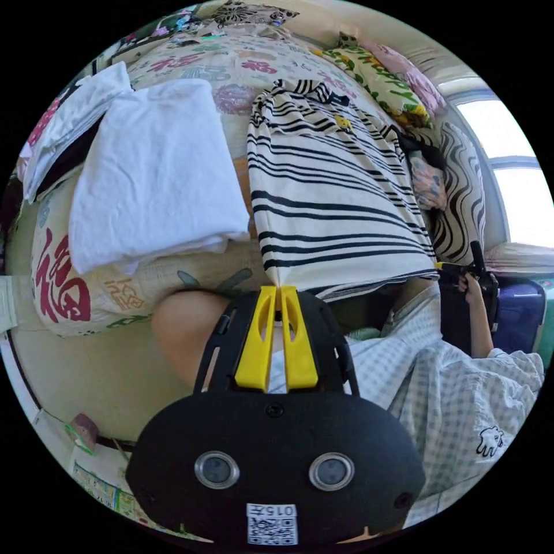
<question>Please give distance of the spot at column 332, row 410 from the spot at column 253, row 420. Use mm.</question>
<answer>approximately 27 mm</answer>
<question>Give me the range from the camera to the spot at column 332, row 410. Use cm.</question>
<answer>approximately 4.4 cm</answer>
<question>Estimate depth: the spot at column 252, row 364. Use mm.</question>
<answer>approximately 67 mm</answer>
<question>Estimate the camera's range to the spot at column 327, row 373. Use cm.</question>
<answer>approximately 6.2 cm</answer>
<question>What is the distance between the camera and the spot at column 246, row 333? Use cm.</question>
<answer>approximately 8.2 cm</answer>
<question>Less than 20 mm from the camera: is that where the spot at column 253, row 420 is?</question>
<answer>no</answer>
